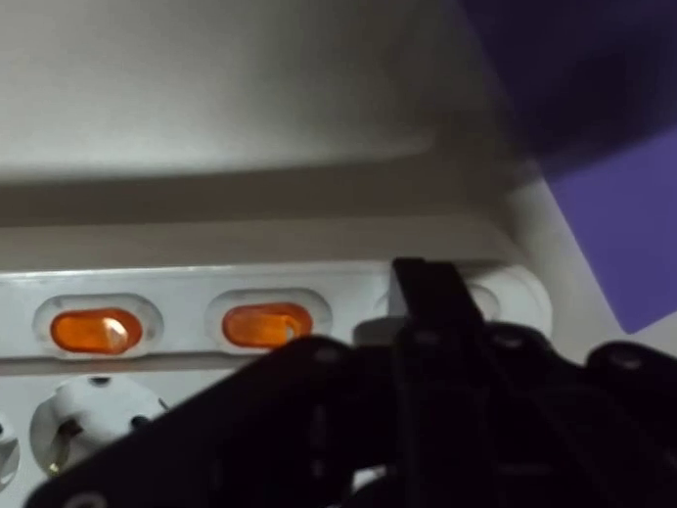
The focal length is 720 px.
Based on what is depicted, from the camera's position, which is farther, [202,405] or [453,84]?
[453,84]

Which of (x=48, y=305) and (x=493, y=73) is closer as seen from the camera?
(x=48, y=305)

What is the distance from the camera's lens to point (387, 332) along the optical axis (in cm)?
15.3

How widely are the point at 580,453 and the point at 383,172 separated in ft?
0.39

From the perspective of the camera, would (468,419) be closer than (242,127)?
Yes

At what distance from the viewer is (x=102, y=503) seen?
8.6cm

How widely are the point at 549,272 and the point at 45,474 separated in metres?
0.15

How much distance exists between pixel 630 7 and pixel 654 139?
3.8cm

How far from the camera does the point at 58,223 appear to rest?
19.7cm

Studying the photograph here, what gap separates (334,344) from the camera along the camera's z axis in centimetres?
12.3

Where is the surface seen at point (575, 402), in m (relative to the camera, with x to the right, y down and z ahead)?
(0.033, 0.021, 0.104)

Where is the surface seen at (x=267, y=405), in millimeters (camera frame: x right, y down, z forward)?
(-11, 22, 107)

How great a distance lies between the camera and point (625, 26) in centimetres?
19.0

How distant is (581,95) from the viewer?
0.643 feet

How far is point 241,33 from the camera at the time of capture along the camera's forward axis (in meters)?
0.18

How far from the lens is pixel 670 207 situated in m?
0.21

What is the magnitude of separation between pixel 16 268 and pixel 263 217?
6.7cm

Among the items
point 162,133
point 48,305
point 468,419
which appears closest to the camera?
point 468,419

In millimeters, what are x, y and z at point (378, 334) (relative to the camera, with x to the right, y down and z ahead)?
(8, 17, 154)

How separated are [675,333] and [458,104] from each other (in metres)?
0.10

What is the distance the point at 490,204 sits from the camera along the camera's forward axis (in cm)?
20.7

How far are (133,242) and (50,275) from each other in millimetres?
23

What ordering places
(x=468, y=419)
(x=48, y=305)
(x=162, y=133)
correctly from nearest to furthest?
(x=468, y=419) < (x=48, y=305) < (x=162, y=133)
